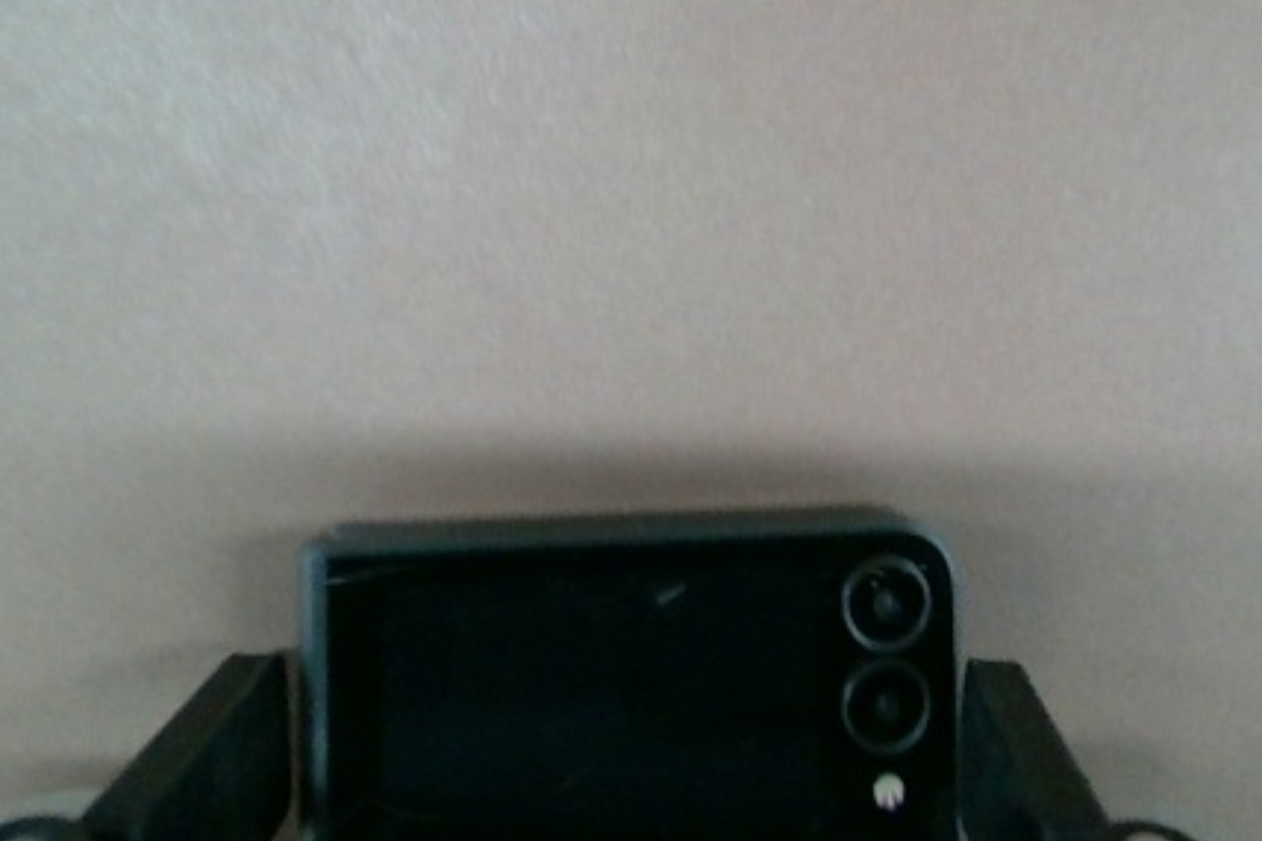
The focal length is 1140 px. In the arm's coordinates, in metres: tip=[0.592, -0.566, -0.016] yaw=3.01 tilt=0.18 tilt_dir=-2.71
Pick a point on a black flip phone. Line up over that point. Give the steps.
Black flip phone: pixel (628, 727)
Going straight down, the gripper lands at: (628, 684)
Gap right in the picture ~ -0.003 m
Gap up in the picture ~ 0.005 m, ignoring height (the point only appears below the landing spot because of the viewpoint)
Picture right, in the arm's axes = (cos(yaw), sin(yaw)) = (cos(3.01), sin(3.01)) = (-0.991, 0.131)
Picture up, in the arm's axes = (-sin(yaw), cos(yaw)) = (-0.131, -0.991)
Move = gap right * picture right + gap up * picture up = -0.003 * (-0.991, 0.131) + 0.005 * (-0.131, -0.991) = (0.002, -0.005) m
New position = tip + move = (0.592, -0.566) + (0.002, -0.005) = (0.594, -0.571) m
Length of the move = sqrt(0.002**2 + (-0.005)**2) = 0.005 m
Lined up already (within 0.02 m)? 0.005 < 0.02, so yes
